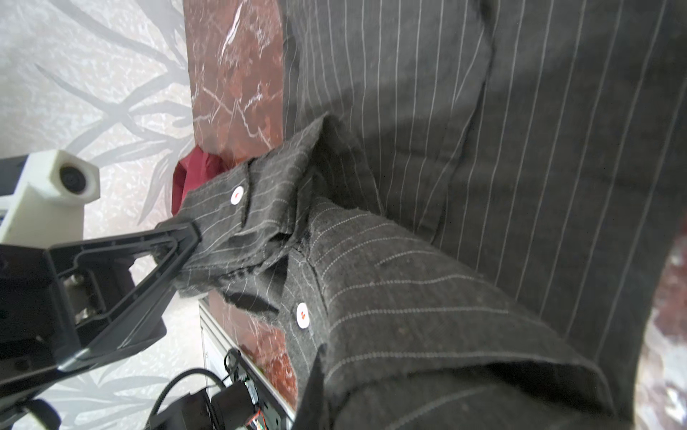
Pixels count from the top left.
Which is nearer in depth, the point at (249, 199) or the point at (264, 133)?
the point at (249, 199)
is the camera less than 92 centimetres away from the point at (220, 330)
Write 1 for yes and 0 for no.
1
Camera distance of the point at (83, 334)? A rough figure will do. Say it as you would aloud.
thirteen centimetres
Please report the distance between the lens and the point at (441, 229). A rough figure will do. Say it as you would aloud.
seventeen centimetres
Give the depth of the point at (249, 355) relative to the camera. A rough figure will do. Say it as you would aloud.
forty-five centimetres
Work out how far the point at (168, 363) is from the camera's viewpoint. A rough figure will do. Say it as you would aloud.
sixty-three centimetres
Give an estimate of the distance between the point at (168, 363) and the point at (249, 199). A rough figure will do. Say it as you would aloud.
seventy-two centimetres
